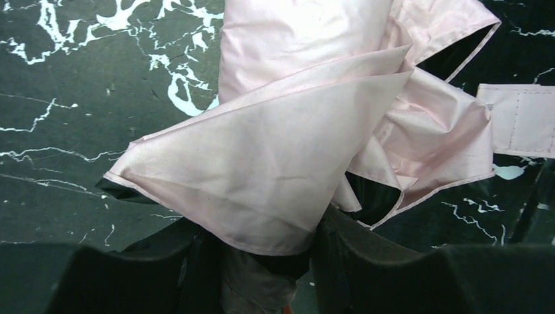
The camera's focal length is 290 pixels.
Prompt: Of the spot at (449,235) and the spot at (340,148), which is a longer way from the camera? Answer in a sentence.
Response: The spot at (449,235), it's more distant.

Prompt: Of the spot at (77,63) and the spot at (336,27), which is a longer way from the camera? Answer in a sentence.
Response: The spot at (77,63), it's more distant.

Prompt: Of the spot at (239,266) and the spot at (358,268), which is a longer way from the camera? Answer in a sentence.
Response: The spot at (239,266), it's more distant.

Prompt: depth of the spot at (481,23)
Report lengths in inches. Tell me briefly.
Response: Maybe 4.6 inches.

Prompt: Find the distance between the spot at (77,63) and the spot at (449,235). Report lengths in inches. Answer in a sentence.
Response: My estimate is 8.8 inches.

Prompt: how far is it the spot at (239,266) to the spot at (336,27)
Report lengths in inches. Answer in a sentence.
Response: The distance is about 3.6 inches.

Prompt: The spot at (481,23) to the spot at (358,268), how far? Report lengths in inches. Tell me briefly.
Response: Roughly 4.5 inches in a straight line.

